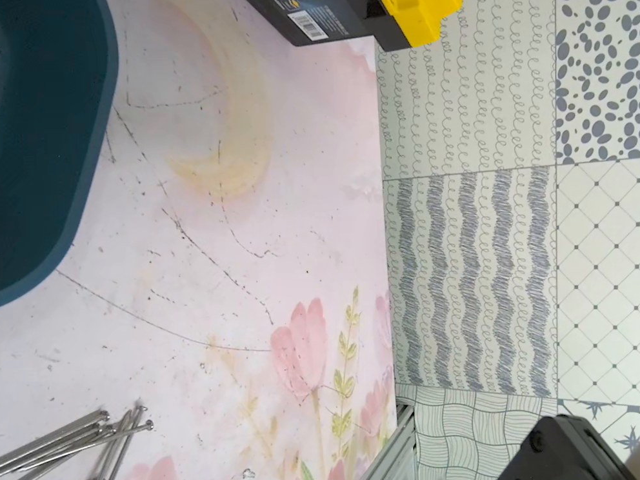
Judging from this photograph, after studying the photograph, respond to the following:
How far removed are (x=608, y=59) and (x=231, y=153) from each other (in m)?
0.537

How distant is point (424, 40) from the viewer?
411 millimetres

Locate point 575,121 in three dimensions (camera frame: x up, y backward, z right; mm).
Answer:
(165, -598, 378)

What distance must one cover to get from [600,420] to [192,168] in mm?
673

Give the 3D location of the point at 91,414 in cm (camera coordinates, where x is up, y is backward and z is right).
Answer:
(-10.1, -28.8, -13.4)

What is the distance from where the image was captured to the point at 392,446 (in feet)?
2.254

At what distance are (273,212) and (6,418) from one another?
252 millimetres

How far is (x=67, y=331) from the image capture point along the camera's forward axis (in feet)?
0.922

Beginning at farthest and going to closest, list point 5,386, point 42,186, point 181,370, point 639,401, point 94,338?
point 639,401 > point 181,370 > point 94,338 > point 5,386 > point 42,186

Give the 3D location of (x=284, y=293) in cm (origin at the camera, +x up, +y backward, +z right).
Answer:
(-5.2, -45.7, -3.3)

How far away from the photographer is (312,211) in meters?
0.511

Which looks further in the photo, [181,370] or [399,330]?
[399,330]

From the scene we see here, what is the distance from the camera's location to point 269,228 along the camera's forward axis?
44.1 cm

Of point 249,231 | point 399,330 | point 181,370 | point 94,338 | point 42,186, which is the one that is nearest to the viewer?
point 42,186

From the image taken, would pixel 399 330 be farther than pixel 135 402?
Yes

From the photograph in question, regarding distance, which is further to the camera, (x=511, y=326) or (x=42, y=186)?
(x=511, y=326)

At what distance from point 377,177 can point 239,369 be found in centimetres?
36.5

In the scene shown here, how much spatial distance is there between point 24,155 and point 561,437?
0.874ft

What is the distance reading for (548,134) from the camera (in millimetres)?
620

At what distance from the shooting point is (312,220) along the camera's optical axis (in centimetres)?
51.0

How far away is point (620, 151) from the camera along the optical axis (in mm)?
568

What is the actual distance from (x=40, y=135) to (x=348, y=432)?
45.8 cm

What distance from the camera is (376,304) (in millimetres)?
649
